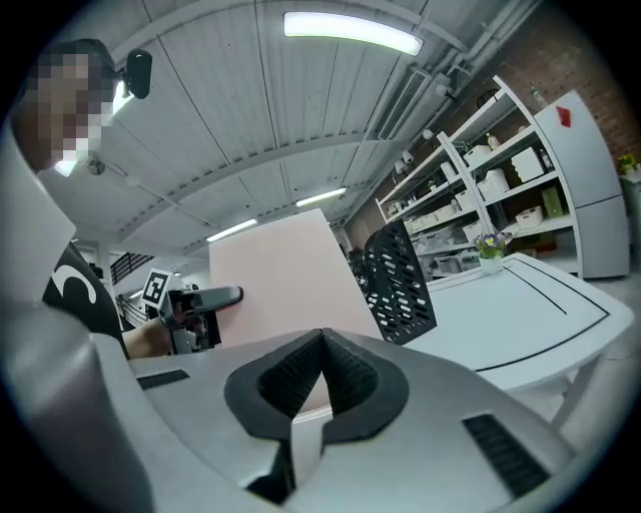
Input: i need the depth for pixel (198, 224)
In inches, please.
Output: 118 in, roughly.
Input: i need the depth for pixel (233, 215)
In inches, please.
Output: 136 in, roughly.
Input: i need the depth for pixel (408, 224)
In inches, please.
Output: 103 in, roughly.
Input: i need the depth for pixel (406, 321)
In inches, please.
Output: 14 in, roughly.
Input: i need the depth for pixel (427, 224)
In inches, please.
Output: 87 in, roughly.
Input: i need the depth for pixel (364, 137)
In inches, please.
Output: 83 in, roughly.
